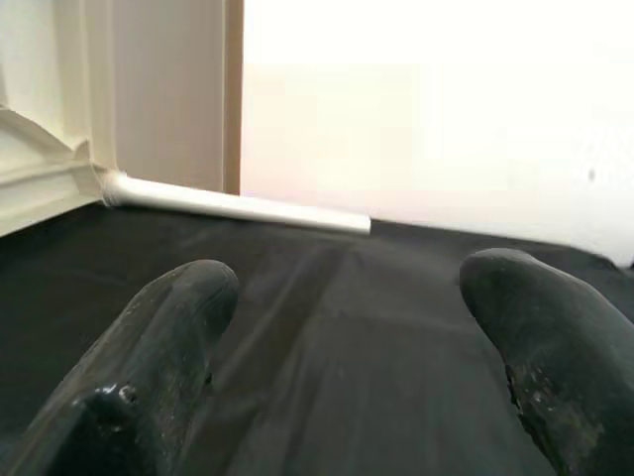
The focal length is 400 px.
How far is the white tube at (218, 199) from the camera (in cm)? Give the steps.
Real size: about 34.6 cm
Edges: (102, 187), (367, 216)
Size in the image = sqrt((367 - 102)^2 + (216 - 187)^2) = 267 px
Depth = focal length * real size / size in the image = 400 * 34.6 / 267 = 51.8 cm
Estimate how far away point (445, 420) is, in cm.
22.0
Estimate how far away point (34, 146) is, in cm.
41.7
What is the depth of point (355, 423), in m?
0.211
